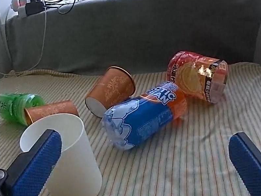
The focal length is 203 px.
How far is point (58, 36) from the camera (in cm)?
56.9
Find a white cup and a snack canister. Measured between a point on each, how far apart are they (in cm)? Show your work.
White cup: at (72, 160), depth ≈ 17.2 cm
Snack canister: at (197, 73), depth ≈ 33.7 cm
Difference in the image plane ≈ 18.0 cm
Depth difference = 33.7 - 17.2 = 16.5 cm
Distance = √(difference in the image plane² + depth difference²) = √(18.0² + 16.5²) = 24.4 cm
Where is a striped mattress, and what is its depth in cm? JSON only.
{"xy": [192, 183], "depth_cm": 21.4}
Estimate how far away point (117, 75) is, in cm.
37.7
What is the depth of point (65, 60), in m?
0.598
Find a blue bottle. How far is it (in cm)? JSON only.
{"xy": [143, 119], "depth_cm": 27.1}
